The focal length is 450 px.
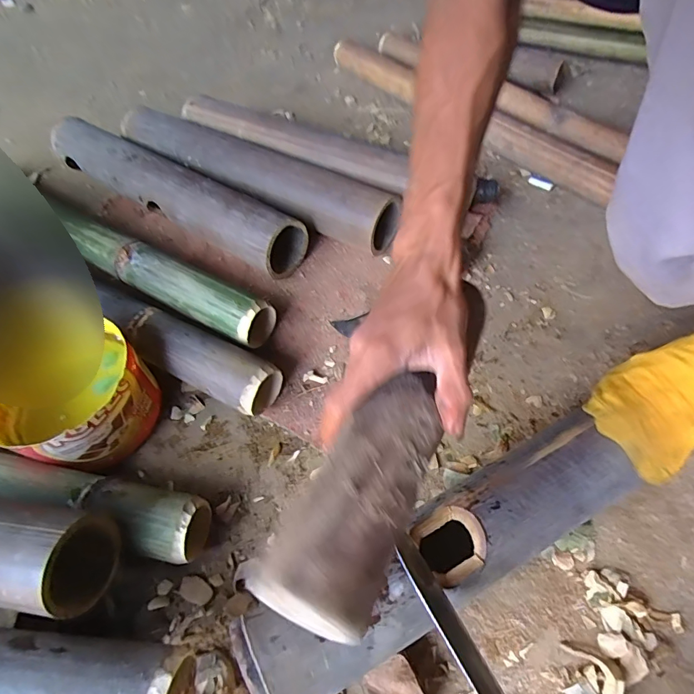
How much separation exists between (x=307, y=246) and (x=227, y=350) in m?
0.201

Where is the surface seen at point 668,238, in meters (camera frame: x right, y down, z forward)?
(0.151, -0.051, 0.210)

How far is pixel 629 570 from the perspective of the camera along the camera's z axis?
0.417 m

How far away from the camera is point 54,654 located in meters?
0.315

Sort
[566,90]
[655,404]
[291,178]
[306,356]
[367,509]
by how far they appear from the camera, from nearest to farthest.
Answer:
1. [367,509]
2. [655,404]
3. [306,356]
4. [291,178]
5. [566,90]

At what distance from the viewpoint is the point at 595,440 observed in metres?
0.388

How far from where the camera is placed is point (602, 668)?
0.374m

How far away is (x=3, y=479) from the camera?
1.442 feet

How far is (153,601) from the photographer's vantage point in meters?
0.424

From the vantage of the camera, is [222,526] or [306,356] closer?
[222,526]

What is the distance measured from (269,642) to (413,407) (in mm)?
197

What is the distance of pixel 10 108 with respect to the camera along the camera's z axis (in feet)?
3.150

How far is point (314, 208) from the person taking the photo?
1.930ft

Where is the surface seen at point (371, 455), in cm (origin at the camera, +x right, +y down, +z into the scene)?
(1.4, 6.3, 25.8)

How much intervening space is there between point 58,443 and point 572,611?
1.647 feet

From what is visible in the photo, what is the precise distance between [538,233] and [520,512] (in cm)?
41.2

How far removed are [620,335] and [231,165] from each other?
569 mm

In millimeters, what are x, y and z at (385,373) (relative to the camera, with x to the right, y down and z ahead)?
(25, 18, 290)

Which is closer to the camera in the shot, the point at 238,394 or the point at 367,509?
the point at 367,509

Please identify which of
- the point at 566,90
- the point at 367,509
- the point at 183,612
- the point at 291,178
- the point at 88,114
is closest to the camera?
the point at 367,509

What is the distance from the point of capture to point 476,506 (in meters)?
0.361

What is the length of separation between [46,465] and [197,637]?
0.229 m

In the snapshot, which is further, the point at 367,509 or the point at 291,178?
the point at 291,178
